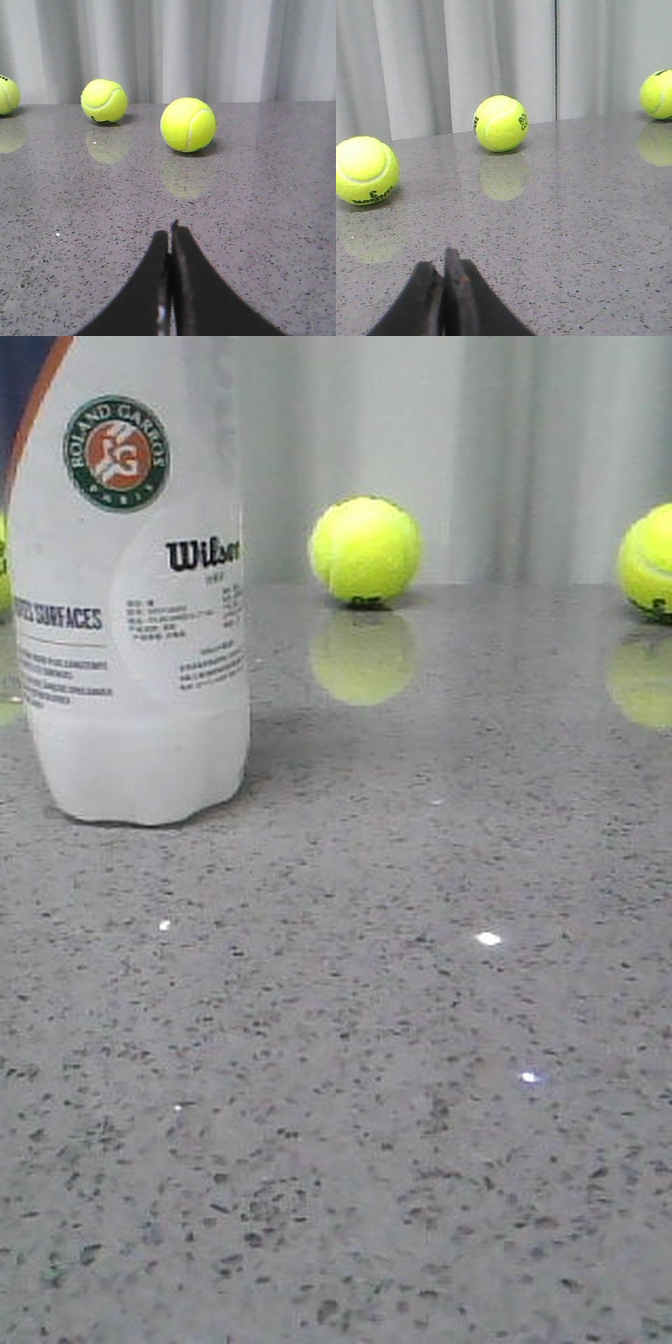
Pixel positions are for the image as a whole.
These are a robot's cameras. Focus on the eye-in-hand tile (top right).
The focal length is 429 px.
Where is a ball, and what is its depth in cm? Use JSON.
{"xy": [364, 169], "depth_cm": 41.2}
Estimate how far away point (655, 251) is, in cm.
29.3
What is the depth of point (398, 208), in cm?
42.7
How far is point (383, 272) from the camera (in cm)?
31.8
